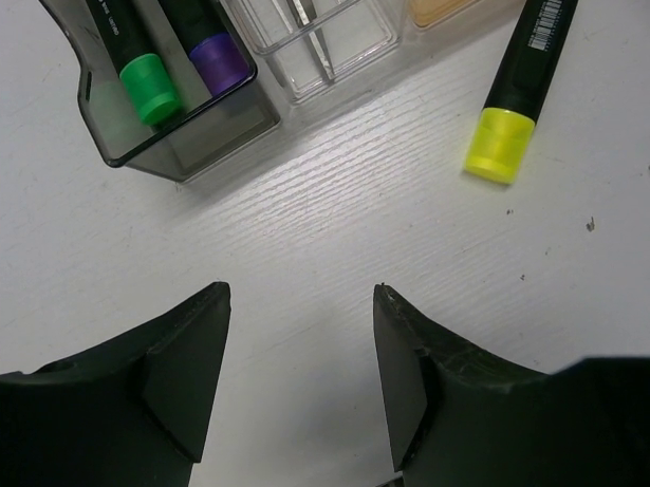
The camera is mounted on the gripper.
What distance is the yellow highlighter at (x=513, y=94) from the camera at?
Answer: 209 millimetres.
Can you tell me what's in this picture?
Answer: A pair of black gripper fingers reaches over a pale surface with a yellow-ended marker lying on it, near plastic trays holding green- and purple-ended markers and a metal item.
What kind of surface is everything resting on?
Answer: Everything rests on a whitish surface with a faint wood-grain pattern and a few dark specks.
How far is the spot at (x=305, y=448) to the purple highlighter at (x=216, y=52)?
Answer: About 224 millimetres.
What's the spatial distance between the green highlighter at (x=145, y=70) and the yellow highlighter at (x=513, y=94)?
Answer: The distance is about 198 millimetres.
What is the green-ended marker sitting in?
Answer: It is in a dark, see-through plastic tray, next to a purple-ended one.
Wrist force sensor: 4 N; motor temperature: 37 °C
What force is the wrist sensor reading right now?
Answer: 4 N
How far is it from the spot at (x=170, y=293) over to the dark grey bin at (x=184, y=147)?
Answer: 87 millimetres
